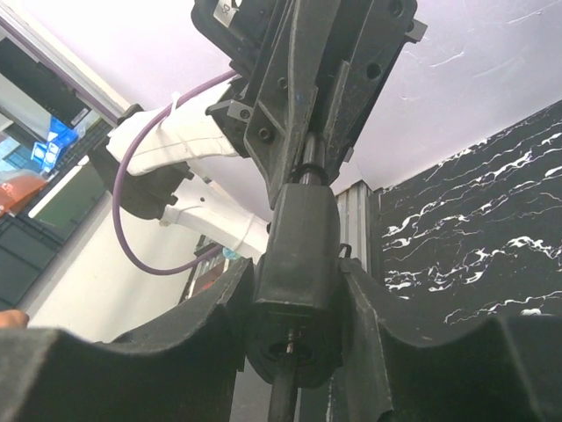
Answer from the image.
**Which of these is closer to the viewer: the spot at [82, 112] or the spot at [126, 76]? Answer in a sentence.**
The spot at [126, 76] is closest.

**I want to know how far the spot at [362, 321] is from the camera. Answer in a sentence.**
The depth is 3.5 in.

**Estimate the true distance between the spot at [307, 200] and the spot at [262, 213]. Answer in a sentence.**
I get 31.8 in.

